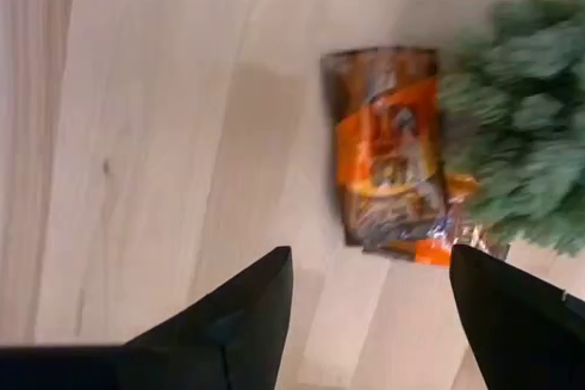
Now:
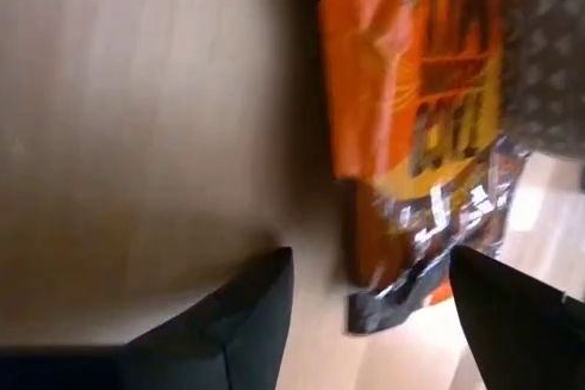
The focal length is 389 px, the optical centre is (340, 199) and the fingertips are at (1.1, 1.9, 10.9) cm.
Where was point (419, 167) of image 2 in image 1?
[380, 183]
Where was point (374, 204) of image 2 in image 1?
[354, 197]
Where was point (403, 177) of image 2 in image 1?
[367, 189]
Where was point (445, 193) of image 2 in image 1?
[399, 196]
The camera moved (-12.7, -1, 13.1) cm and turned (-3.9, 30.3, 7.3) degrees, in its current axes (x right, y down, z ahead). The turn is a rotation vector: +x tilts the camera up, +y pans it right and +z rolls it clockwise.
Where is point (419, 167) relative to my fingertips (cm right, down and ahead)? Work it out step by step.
Match in image 1: (380, 183)
Lens distortion: small
Without the rotation = (380, 183) rotated by (3.9, -30.3, -7.3) degrees = (159, 162)
Shift in x = 159 − 419 = -260 px
Pixels from centre = 159 − 340 = -181 px
Depth = (focal length × move right − pixels from centre × move ahead) / shift = (389 × (-12.7) − (-181) × 13.1) / (-260) = (-4940.3 − (-2371.1)) / (-260) = -2569.2 / (-260) = 9.9 cm
Right of the camera = (x − centre x) × depth / focal length = (419 − 340) × 9.9 / 389 = 2.0 cm
Down from the camera = (y − centre y) × depth / focal length = (167 − 199) × 9.9 / 389 = -0.8 cm
Offset = (right, down, depth) − fingertips = (2.0, -0.8, 9.9) − (1.1, 1.9, 10.9) = (0.9, -2.7, -1.0) cm
Is that point where the fingertips would close? no
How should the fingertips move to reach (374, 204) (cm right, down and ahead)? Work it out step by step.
Match in image 1: (354, 197)
Lens distortion: small
Without the rotation = (354, 197) rotated by (3.9, -30.3, -7.3) degrees = (129, 180)
Shift in x = 129 − 374 = -245 px
Pixels from centre = 129 − 340 = -211 px
Depth = (focal length × move right − pixels from centre × move ahead) / shift = (389 × (-12.7) − (-211) × 13.1) / (-245) = (-4940.3 − (-2764.1)) / (-245) = -2176.2 / (-245) = 8.9 cm
Right of the camera = (x − centre x) × depth / focal length = (374 − 340) × 8.9 / 389 = 0.8 cm
Down from the camera = (y − centre y) × depth / focal length = (204 − 199) × 8.9 / 389 = 0.1 cm
Offset = (right, down, depth) − fingertips = (0.8, 0.1, 8.9) − (1.1, 1.9, 10.9) = (-0.3, -1.8, -2.0) cm
Is that point where the fingertips would close? no
